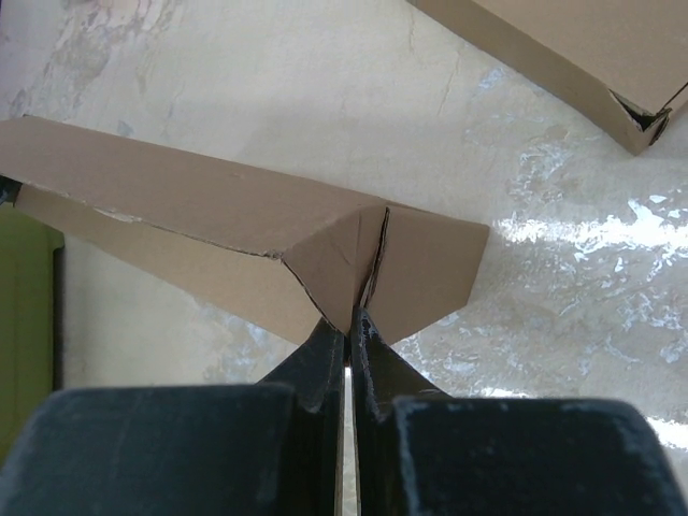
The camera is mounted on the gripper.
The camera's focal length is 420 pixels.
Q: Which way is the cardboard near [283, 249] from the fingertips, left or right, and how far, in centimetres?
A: left by 1.8 centimetres
